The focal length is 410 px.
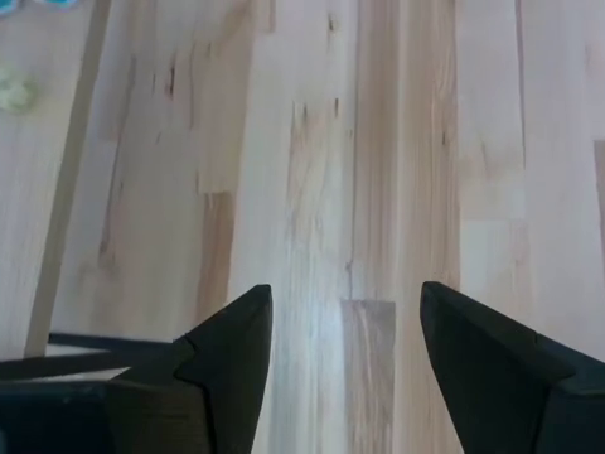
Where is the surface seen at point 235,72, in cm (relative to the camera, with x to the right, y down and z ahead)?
(-6.1, -14.0, 37.3)

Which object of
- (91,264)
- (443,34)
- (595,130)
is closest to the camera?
(595,130)

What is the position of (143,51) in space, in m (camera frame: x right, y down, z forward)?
(-0.160, -0.176, 0.411)

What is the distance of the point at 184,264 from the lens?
1.130ft

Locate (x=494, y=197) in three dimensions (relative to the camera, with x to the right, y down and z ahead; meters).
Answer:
(0.136, -0.021, 0.286)

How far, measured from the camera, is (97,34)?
23.3 cm

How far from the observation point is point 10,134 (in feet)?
0.736

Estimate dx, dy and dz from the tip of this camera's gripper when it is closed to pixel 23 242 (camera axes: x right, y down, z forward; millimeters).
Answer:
(-151, -12, 95)

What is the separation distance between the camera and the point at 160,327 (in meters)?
0.338

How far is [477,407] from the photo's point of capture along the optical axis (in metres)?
0.076

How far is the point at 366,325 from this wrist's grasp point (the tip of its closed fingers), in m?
0.193

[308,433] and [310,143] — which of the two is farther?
[310,143]

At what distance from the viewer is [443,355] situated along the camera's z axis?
0.090 meters

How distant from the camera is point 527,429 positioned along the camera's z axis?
0.202 ft

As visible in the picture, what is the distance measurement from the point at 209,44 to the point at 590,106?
321 mm

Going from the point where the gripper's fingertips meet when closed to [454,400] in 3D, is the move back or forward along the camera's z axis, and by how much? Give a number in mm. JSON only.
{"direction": "back", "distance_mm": 23}

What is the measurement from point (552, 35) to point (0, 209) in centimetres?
37.8

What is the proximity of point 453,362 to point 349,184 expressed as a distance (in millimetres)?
241

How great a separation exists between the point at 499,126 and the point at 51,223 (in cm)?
29.4

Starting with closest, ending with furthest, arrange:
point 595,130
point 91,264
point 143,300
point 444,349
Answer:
point 444,349 < point 595,130 < point 143,300 < point 91,264

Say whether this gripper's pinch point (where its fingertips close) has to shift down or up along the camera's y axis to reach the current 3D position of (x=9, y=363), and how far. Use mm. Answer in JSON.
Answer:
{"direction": "down", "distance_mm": 40}

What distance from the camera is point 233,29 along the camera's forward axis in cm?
38.4

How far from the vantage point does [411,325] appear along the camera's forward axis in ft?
0.929

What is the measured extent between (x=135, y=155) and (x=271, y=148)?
136 millimetres

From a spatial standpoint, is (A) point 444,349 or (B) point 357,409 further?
(B) point 357,409

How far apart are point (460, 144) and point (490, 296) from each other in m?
0.113

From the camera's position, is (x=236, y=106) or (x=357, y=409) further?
(x=236, y=106)
